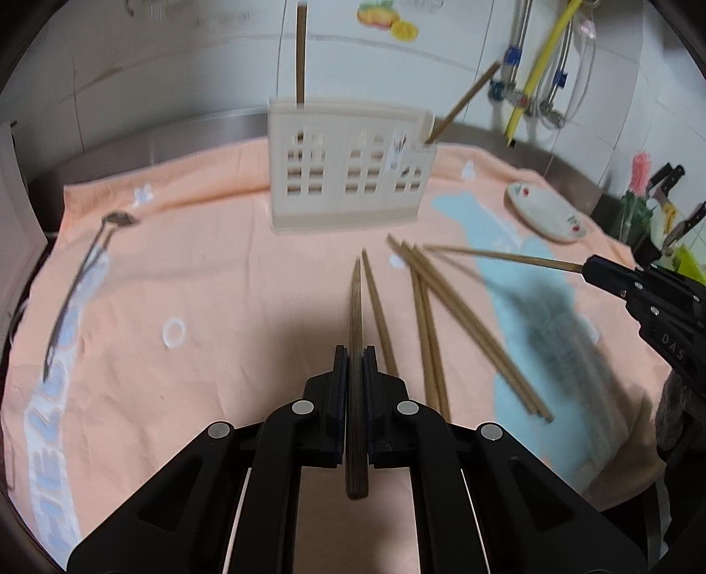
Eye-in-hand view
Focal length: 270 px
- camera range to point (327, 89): 0.316 metres
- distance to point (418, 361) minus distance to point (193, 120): -0.052 metres
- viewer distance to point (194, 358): 0.180 metres
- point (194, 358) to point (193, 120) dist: 0.299 metres
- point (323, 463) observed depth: 0.064 metres
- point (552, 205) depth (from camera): 0.451 metres
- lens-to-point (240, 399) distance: 0.168 metres
